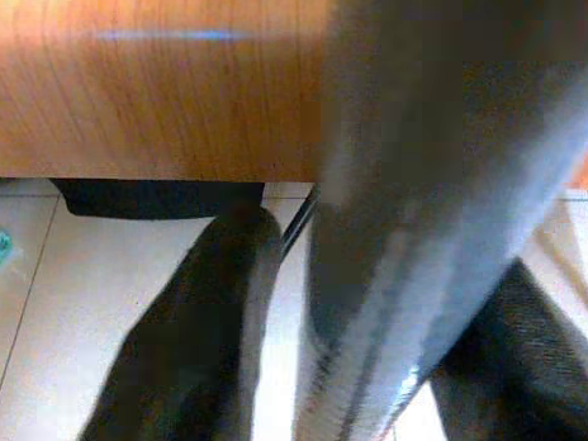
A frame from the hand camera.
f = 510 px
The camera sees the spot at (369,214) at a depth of 6 cm.
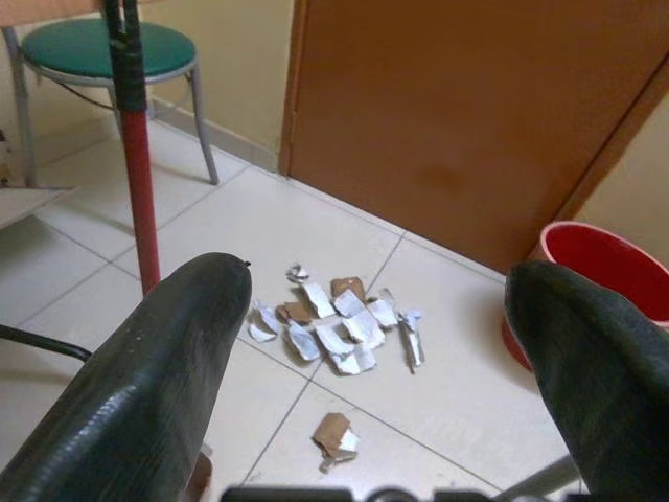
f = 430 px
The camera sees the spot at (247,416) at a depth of 82 cm.
